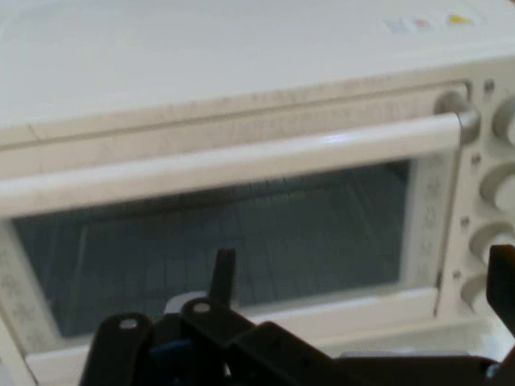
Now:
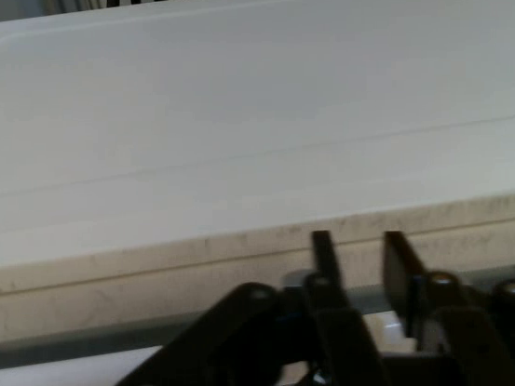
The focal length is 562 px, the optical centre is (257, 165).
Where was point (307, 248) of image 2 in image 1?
[236, 114]
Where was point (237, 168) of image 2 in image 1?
[191, 72]
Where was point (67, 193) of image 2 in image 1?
[78, 87]
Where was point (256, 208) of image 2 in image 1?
[202, 90]
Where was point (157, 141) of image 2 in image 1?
[138, 60]
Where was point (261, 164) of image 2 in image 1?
[207, 69]
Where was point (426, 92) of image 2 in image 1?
[322, 29]
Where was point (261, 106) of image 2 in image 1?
[210, 40]
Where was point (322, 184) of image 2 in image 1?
[245, 77]
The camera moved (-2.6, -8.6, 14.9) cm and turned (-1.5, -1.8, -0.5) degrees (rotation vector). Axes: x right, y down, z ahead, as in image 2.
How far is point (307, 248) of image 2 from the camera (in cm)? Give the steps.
Same point in image 1: (236, 114)
Lens distortion: small
Corrected for the turn = (236, 114) rotated by (1.5, 1.8, 0.5) degrees = (254, 99)
Disparity in y = 99 - 248 = -149 px
Pixels from centre = 99 - 165 = -66 px
Depth = (focal length * move down - pixels from centre * move ahead) / disparity = (562 * (-8.6) - (-66) * 14.9) / (-149) = (-4833.2 - (-983.4)) / (-149) = -3849.8 / (-149) = 25.8 cm
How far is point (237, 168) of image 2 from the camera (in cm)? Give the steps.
Same point in image 1: (191, 72)
Lens distortion: small
Corrected for the turn = (191, 72) rotated by (1.5, 1.8, 0.5) degrees = (209, 57)
Disparity in y = 57 - 168 = -111 px
Pixels from centre = 57 - 165 = -108 px
Depth = (focal length * move down - pixels from centre * move ahead) / disparity = (562 * (-8.6) - (-108) * 14.9) / (-111) = (-4833.2 - (-1609.2)) / (-111) = -3224 / (-111) = 29.0 cm
